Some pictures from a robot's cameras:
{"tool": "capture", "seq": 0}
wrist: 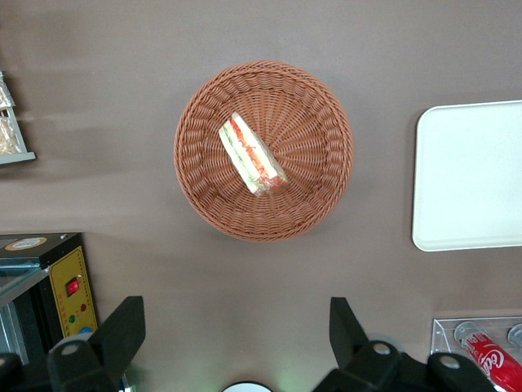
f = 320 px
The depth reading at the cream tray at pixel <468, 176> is 57 cm.
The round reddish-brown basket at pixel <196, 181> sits 55 cm from the camera.
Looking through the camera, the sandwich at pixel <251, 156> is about 47 cm away.
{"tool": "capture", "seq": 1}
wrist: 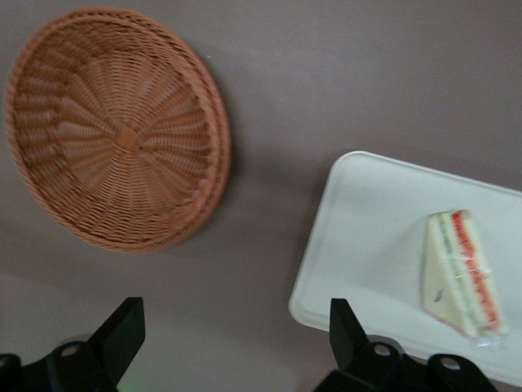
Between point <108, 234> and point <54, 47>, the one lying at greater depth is point <108, 234>.
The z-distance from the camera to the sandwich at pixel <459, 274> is 36 cm.
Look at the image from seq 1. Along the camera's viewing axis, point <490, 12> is 34 cm out.
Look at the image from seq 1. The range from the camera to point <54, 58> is 38 cm.
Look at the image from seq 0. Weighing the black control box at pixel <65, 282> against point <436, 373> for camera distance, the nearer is point <436, 373>.
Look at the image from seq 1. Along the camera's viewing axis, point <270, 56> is 38 cm out.
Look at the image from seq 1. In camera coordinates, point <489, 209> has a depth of 40 cm.
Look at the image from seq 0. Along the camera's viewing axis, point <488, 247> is 60 cm out.
